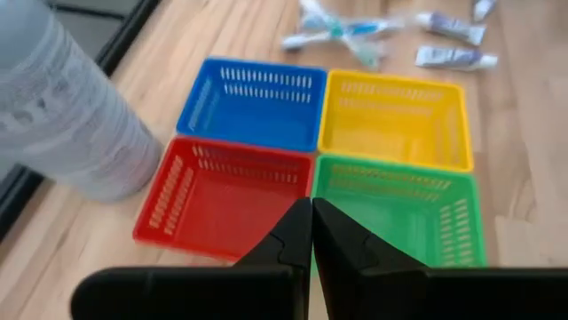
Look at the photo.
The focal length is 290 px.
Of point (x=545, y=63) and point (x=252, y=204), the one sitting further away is point (x=545, y=63).
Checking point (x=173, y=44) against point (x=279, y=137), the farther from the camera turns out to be point (x=173, y=44).
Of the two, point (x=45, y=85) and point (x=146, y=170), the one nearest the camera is point (x=45, y=85).
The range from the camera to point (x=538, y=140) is 348 millimetres.
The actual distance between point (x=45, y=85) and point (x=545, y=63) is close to 581 millimetres.
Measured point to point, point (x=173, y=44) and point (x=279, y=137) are 246 millimetres apart.
